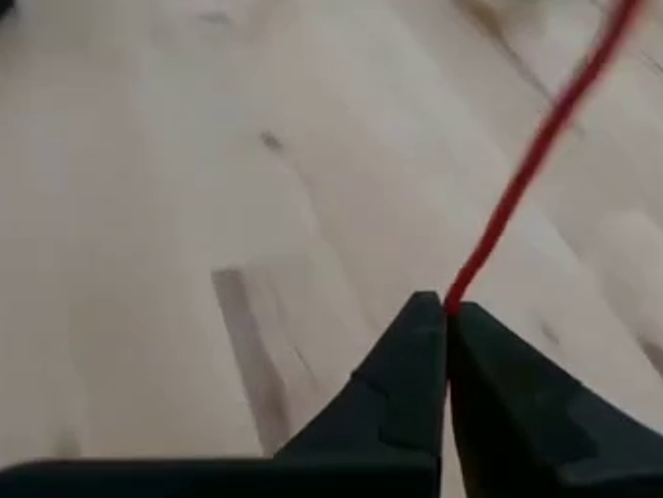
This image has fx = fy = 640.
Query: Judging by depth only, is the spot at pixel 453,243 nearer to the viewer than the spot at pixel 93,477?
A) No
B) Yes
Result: A
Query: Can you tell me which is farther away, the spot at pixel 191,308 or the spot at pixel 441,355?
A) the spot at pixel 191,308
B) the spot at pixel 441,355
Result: A
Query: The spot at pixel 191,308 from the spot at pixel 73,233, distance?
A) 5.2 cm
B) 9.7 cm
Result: A
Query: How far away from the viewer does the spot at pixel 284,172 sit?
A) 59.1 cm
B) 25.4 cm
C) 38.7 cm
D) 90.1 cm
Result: B
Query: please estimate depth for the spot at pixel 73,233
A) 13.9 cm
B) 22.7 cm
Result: B
